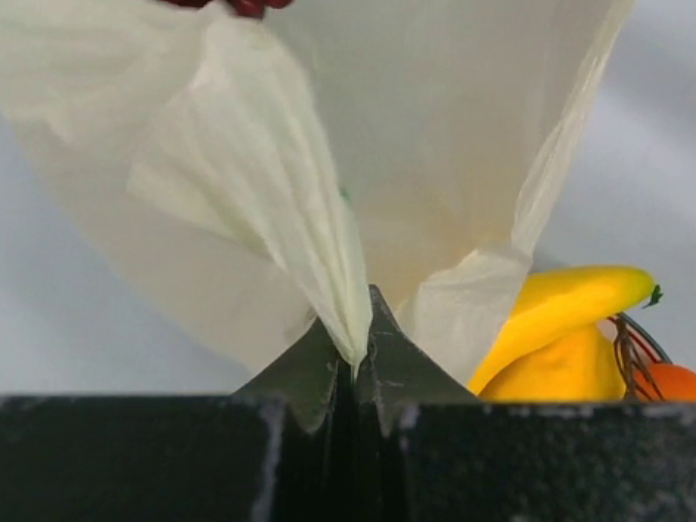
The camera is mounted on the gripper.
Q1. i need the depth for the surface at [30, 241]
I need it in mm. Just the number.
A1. 360

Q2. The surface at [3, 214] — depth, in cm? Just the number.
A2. 36

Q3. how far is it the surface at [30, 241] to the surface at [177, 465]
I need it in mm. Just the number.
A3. 378

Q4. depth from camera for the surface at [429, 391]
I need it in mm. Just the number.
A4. 84

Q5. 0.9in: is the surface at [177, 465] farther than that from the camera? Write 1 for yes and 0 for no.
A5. 1

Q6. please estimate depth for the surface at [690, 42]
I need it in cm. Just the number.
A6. 41

